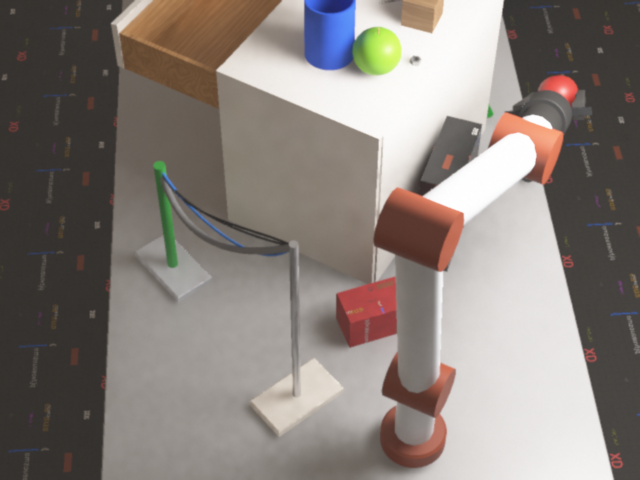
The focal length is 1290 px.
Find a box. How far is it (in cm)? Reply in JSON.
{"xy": [367, 312], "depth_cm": 205.6}
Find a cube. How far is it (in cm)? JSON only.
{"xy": [422, 14], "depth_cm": 203.1}
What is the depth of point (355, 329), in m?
2.06
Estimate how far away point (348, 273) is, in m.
2.19
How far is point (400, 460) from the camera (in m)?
1.94
